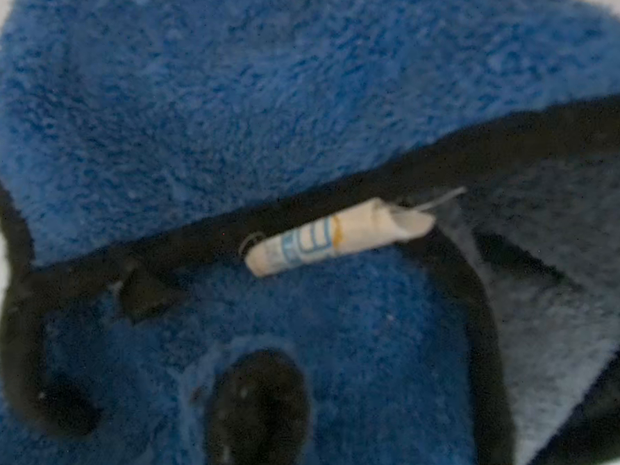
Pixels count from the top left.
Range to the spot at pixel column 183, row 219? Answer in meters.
about 0.087 m
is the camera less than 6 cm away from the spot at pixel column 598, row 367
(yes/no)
no
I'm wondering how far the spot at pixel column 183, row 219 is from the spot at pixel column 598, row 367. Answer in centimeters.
about 8.8 cm
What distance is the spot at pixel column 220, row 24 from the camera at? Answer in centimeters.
about 9.0 cm
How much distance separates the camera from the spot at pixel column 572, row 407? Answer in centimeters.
about 10.7 cm
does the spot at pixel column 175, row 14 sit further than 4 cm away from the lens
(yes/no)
yes
